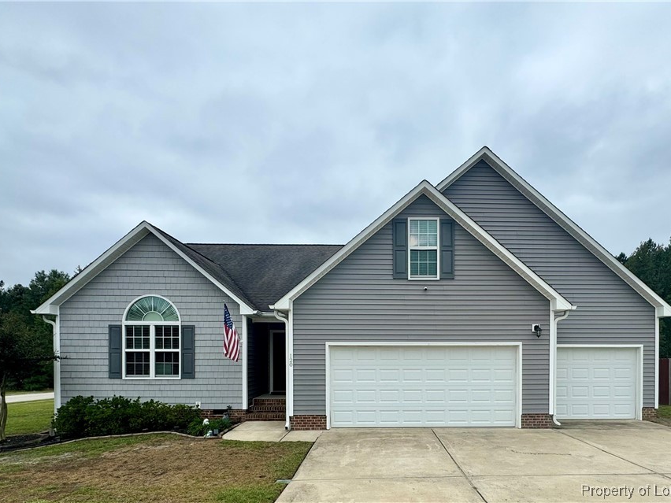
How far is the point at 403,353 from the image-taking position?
10.6 metres

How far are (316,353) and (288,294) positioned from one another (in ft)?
5.08

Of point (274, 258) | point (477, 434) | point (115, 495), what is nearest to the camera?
point (115, 495)

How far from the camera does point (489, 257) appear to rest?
10.4 m

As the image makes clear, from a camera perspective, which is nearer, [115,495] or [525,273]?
[115,495]

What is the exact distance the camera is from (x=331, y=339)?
10.6m

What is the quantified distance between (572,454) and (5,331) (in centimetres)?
1230

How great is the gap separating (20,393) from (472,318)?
1300 inches

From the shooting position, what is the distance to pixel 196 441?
9896 millimetres

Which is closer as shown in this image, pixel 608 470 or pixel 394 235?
pixel 608 470

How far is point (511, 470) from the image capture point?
22.4 ft

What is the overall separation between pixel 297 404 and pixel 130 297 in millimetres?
5375

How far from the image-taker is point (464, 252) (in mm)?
10456

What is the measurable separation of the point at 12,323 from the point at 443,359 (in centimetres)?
1020

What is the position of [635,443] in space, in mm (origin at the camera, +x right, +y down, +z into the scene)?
(6079, 3903, 8436)

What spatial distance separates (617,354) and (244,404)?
10.1 m

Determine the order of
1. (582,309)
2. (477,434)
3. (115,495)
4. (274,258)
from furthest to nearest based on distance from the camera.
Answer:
(274,258) > (582,309) > (477,434) > (115,495)

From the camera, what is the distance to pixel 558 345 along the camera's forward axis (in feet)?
37.3

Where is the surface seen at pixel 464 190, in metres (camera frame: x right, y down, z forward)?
(3.70, -1.74, 12.42)

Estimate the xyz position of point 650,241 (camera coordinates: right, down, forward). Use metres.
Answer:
(31.74, -1.05, 41.67)

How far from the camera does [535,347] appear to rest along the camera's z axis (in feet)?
33.4

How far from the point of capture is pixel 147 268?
12.5m

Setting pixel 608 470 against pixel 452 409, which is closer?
pixel 608 470
